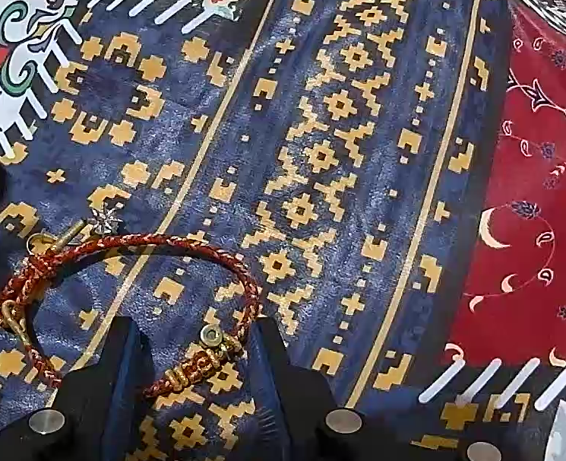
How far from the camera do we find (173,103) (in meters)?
0.146

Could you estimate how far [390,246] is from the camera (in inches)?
5.26

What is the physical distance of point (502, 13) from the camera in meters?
0.148

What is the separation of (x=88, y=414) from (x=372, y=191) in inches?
3.90

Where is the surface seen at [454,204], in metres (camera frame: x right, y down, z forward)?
(0.053, -0.008, 0.137)

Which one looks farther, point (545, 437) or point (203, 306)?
point (203, 306)

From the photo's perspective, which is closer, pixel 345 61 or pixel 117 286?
pixel 117 286

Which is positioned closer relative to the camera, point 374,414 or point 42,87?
point 374,414

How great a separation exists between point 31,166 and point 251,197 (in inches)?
2.82

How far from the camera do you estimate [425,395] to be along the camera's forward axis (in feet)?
0.343

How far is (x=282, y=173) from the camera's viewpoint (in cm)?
14.1

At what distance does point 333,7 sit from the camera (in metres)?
0.149

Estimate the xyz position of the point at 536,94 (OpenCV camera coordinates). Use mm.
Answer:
(92, -46, 145)

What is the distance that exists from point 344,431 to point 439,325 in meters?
0.051

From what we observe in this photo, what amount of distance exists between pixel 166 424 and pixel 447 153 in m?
0.113

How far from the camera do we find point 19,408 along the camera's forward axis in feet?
0.325

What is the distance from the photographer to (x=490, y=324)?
110mm
